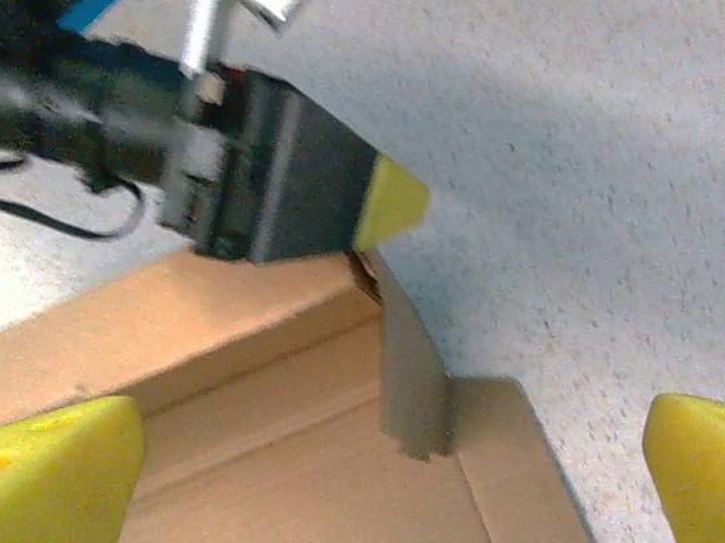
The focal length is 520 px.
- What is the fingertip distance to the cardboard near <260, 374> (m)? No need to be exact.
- 0.28 metres
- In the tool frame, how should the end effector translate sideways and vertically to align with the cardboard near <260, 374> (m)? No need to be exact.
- left by 0.09 metres; down by 0.17 metres
